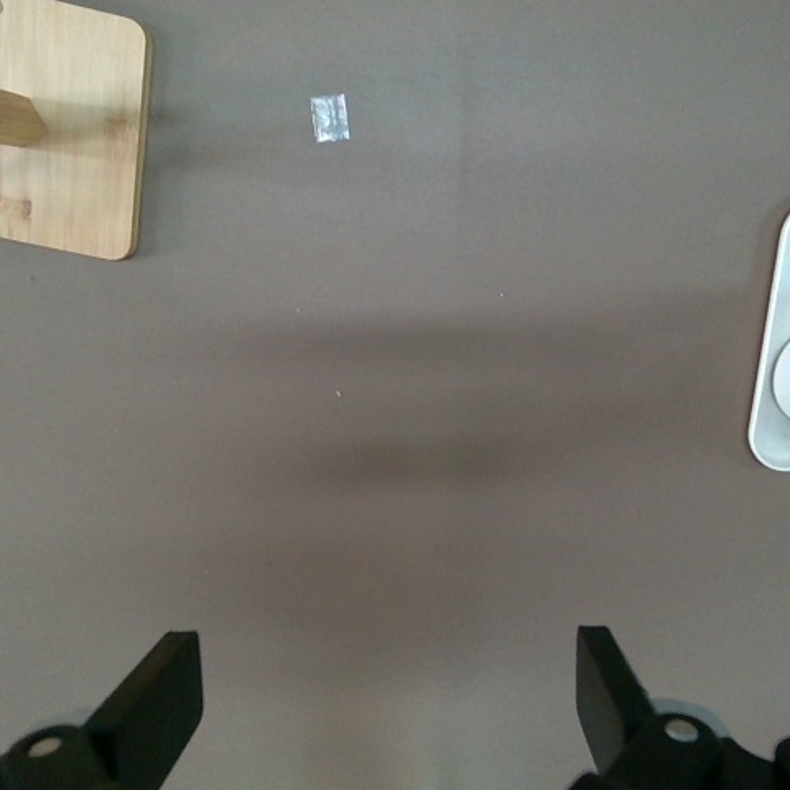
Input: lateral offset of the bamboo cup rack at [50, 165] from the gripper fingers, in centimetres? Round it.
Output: 26 to the left
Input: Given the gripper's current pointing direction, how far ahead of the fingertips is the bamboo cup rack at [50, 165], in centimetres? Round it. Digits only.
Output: 30
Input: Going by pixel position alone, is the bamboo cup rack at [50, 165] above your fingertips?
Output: yes
